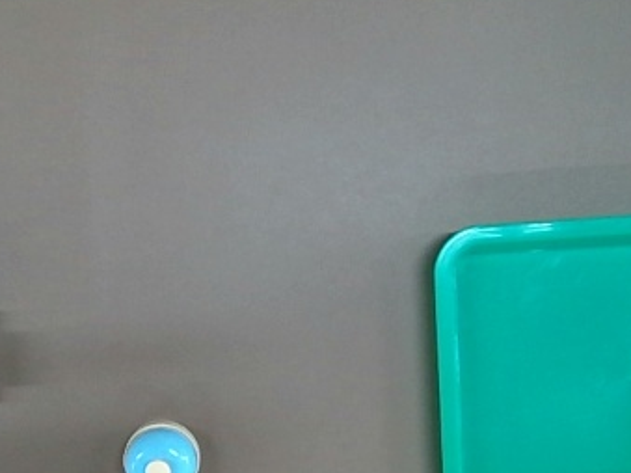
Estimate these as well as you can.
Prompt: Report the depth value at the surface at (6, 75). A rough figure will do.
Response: Approx. 576 mm

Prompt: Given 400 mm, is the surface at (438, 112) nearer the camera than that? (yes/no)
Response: No

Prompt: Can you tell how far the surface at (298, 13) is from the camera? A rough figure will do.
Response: Approx. 604 mm

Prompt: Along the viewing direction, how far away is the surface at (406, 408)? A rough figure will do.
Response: Approx. 611 mm

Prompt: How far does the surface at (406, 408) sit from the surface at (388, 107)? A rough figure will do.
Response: Approx. 250 mm

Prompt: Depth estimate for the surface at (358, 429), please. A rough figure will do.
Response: Approx. 606 mm

